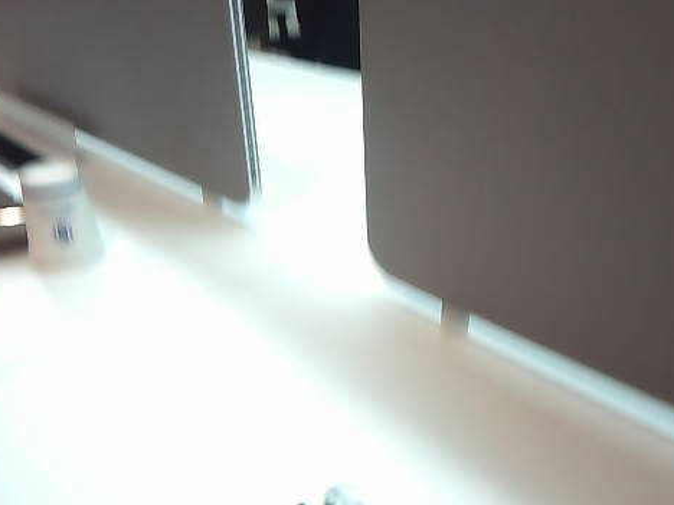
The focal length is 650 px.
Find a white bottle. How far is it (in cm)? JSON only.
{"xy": [62, 230], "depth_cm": 66.1}
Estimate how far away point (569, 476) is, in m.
0.402
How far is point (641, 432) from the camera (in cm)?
43.7
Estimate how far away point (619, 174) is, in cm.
39.4
